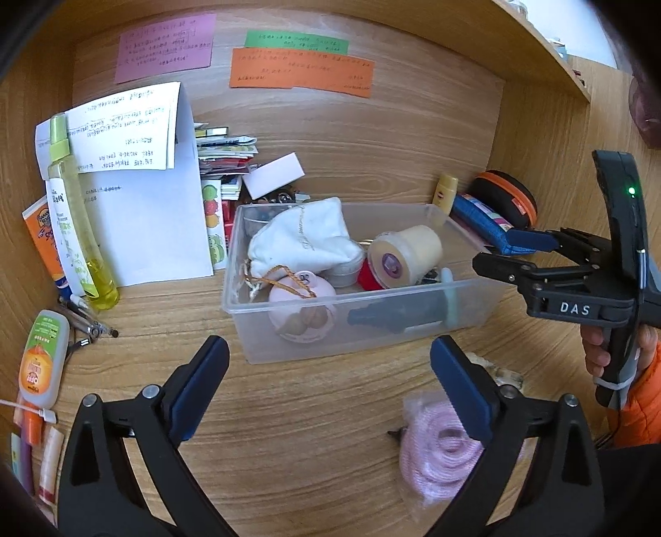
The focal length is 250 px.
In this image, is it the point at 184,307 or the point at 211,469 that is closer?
the point at 211,469

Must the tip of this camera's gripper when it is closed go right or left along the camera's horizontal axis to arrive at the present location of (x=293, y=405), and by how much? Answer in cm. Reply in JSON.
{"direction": "left", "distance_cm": 2.7}

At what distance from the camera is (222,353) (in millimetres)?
98

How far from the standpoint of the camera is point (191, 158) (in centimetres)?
18.8

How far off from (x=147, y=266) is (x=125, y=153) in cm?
14.3

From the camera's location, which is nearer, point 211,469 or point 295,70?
point 211,469

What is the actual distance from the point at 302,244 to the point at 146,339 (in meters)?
0.176

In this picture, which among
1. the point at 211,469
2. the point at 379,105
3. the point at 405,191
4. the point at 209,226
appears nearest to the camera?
the point at 211,469

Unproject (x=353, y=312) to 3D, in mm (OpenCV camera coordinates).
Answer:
(16, 30, 173)

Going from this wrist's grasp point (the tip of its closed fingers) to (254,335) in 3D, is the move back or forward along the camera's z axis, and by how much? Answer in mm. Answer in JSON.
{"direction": "forward", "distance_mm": 34}

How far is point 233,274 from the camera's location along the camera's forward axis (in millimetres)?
175

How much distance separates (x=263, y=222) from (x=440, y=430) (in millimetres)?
262

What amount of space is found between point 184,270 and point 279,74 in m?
0.281

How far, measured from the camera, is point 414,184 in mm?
439

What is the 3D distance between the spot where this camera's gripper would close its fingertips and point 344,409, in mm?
82

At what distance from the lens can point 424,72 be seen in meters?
0.307

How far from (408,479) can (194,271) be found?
28.4 centimetres

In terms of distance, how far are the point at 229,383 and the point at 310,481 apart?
9.7 centimetres

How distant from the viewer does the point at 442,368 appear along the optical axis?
9.4 cm

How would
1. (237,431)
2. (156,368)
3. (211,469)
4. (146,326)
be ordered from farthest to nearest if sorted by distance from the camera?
(146,326)
(156,368)
(237,431)
(211,469)

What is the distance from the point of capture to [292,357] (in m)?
0.196

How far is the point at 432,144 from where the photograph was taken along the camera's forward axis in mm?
399

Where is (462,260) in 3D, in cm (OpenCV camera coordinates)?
(15.7, -1.0, 27.3)

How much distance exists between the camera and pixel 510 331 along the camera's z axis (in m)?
0.248

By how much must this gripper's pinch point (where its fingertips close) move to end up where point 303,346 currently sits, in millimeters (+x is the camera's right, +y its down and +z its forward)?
(-21, 24, 56)

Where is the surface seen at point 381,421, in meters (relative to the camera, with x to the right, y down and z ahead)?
(0.038, 0.114, 0.164)

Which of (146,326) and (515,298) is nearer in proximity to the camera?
(146,326)
